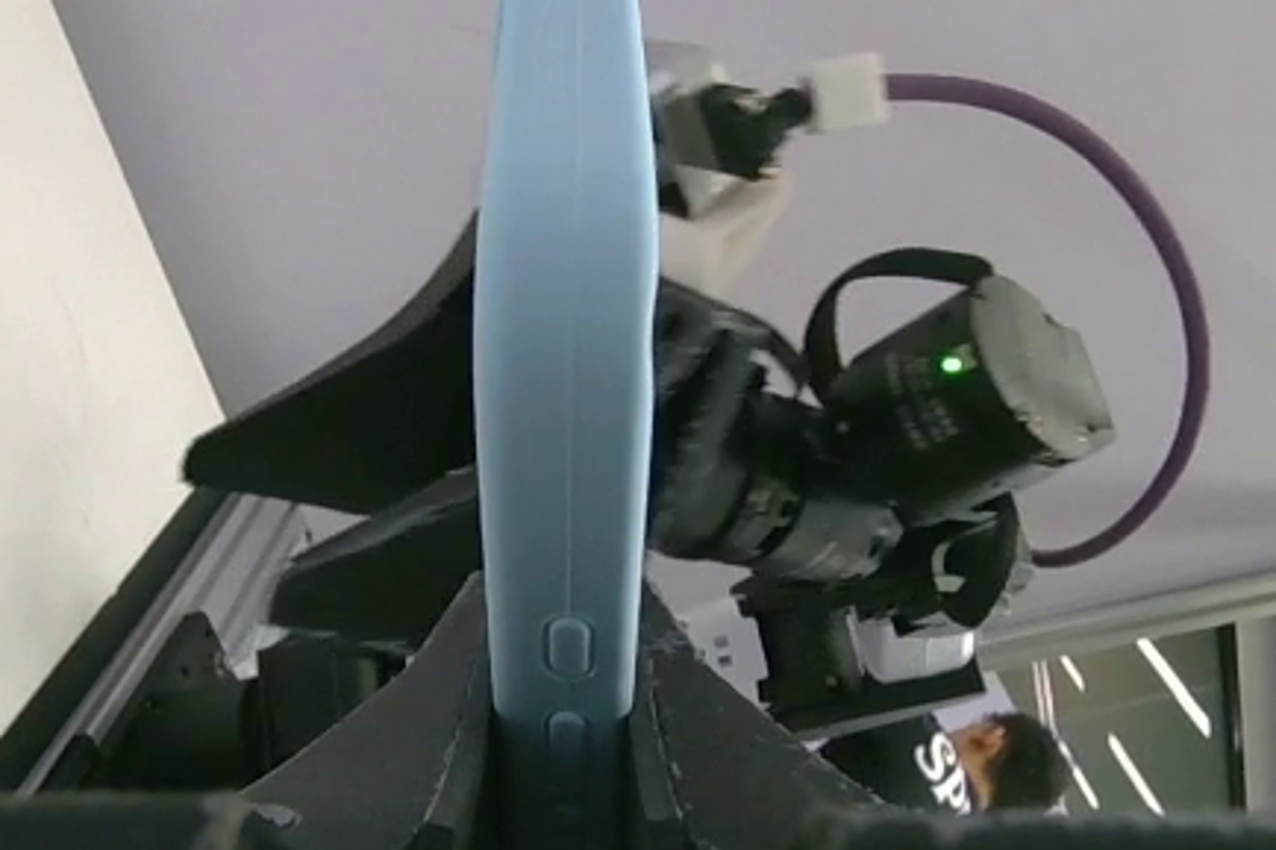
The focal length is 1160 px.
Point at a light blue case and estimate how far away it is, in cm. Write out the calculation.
Pixel: (565, 192)
Endpoints: (483, 519), (645, 525)
Span in pixels = sqrt((645 - 483)^2 + (525 - 519)^2) = 162 px
Real span: about 1.2 cm
Distance from the camera = focal length * real span / span in pixels = 1160 * 1.2 / 162 = 8.6 cm
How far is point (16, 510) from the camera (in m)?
0.541
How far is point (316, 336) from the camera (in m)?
0.827
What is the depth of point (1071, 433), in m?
0.306
